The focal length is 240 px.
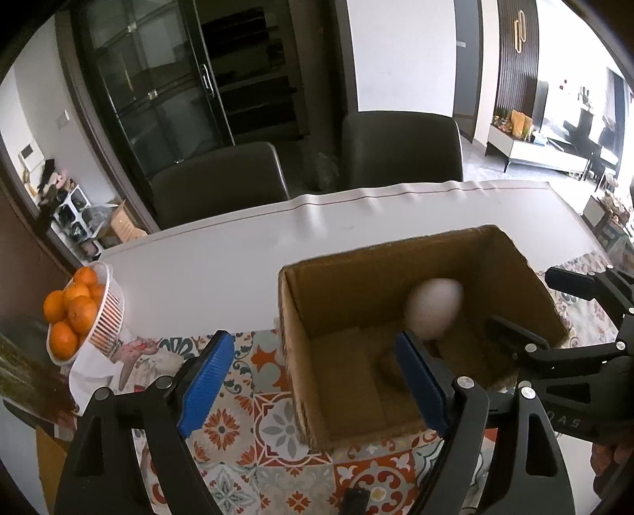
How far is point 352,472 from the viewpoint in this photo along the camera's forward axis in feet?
0.675

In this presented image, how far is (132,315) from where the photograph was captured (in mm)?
382

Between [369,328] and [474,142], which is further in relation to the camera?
[474,142]

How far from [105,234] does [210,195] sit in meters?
1.353

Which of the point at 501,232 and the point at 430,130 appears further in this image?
the point at 430,130

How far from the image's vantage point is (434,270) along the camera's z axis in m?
0.239

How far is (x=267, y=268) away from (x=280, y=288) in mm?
228

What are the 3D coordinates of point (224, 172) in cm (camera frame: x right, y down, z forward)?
(-21.3, -23.0, 51.9)

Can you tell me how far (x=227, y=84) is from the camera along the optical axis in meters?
2.161

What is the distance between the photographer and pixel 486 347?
250 mm

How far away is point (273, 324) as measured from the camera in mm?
343

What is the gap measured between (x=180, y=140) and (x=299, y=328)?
1.473 m

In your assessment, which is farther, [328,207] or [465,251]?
[328,207]

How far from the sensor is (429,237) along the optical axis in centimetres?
20.6

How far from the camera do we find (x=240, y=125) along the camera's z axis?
8.542ft

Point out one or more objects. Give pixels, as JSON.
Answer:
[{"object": "open cardboard box", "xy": [293, 317]}]

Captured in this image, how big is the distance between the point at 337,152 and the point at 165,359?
4.985ft

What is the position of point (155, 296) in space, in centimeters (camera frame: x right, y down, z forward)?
(-31.2, 5.3, 40.5)
